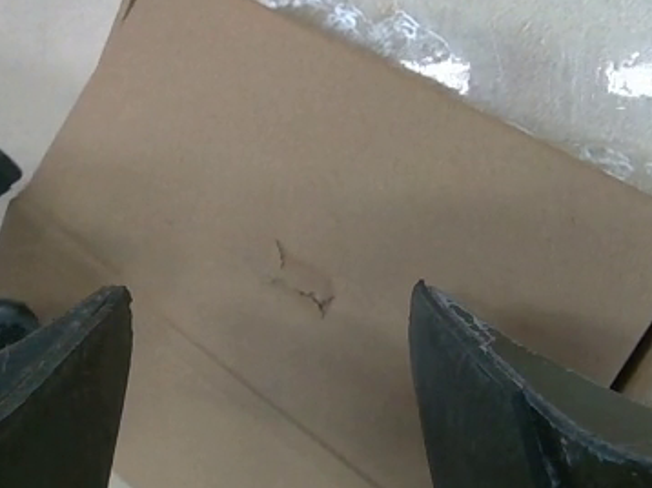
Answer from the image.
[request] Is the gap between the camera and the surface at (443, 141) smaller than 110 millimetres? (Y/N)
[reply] N
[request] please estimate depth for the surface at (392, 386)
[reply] 174 millimetres
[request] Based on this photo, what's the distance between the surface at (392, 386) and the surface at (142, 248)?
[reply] 81 millimetres
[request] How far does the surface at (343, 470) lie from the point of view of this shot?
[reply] 178 millimetres
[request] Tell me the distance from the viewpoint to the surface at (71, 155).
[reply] 214 millimetres
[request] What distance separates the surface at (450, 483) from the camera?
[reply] 116 millimetres
